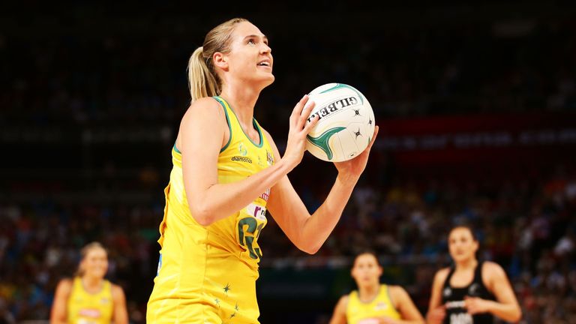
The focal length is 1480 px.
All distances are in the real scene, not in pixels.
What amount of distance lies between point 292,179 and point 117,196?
13.9 ft

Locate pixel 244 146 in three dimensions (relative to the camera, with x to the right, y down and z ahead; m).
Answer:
(-0.17, -0.06, 5.77)

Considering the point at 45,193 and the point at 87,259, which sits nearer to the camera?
the point at 87,259

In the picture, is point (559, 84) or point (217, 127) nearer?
point (217, 127)

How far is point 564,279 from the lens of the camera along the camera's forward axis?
2230cm

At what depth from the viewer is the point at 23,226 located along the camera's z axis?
31891 millimetres

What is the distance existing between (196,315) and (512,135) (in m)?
27.0

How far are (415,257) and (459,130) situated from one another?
30.7ft

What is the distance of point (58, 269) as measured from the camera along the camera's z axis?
27.4 m

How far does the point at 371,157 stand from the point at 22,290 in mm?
11209

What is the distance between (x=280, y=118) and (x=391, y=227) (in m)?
5.94

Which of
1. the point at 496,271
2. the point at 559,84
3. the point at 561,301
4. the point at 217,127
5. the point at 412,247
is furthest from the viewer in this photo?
the point at 559,84

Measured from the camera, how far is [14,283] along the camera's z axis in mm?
26953

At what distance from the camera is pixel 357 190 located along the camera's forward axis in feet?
109

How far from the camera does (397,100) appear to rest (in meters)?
35.9

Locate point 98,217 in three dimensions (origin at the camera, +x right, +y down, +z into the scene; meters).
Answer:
(-4.28, 1.26, 33.34)

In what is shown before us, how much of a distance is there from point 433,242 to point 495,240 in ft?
3.79

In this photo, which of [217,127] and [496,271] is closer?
[217,127]

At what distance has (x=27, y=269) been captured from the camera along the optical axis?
28.2 meters

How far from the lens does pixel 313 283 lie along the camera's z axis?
24.7 meters

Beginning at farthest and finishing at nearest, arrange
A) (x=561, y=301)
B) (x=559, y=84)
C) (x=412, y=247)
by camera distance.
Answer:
1. (x=559, y=84)
2. (x=412, y=247)
3. (x=561, y=301)

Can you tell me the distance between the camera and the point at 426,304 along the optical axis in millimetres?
20687

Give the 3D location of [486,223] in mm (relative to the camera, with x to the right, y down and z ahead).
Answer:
(3751, 1170, 27891)
